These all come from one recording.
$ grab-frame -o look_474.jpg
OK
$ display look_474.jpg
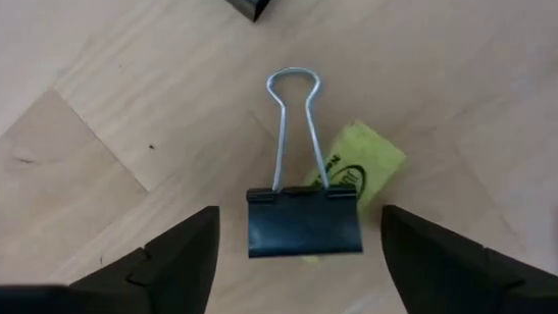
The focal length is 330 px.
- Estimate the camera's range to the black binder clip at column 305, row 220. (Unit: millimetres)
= 96
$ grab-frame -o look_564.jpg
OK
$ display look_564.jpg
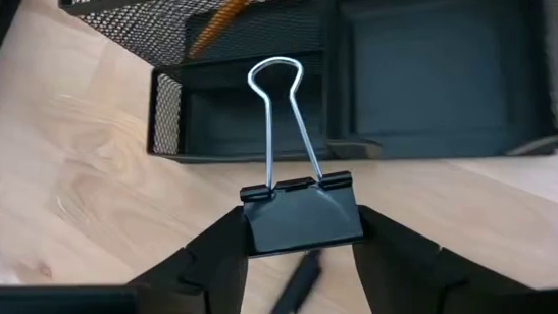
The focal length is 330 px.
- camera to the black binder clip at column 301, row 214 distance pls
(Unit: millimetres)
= 93
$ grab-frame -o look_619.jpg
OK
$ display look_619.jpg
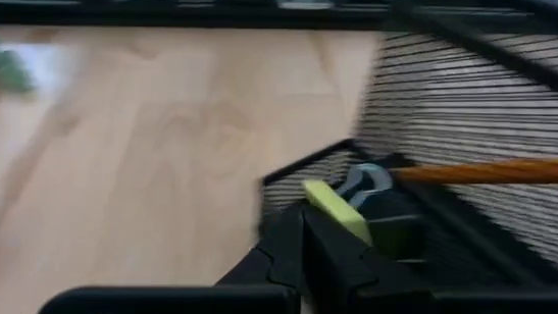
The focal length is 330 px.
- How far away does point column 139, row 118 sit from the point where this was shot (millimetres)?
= 211
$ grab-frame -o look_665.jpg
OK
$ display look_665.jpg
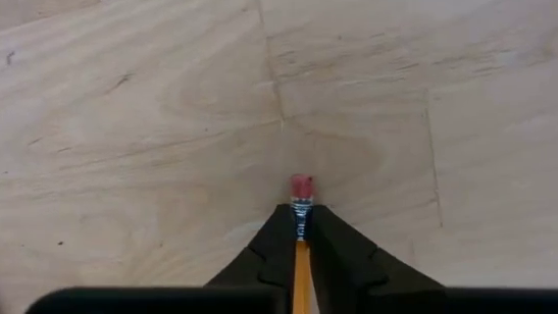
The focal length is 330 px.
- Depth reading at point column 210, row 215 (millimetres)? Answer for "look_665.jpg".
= 109
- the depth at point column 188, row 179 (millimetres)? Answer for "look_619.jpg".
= 176
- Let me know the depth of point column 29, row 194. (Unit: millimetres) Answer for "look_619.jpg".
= 160
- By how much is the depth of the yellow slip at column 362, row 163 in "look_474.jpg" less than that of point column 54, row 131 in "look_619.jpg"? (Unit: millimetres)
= 96
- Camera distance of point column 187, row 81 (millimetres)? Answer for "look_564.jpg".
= 214
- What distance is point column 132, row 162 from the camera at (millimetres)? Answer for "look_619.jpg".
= 182
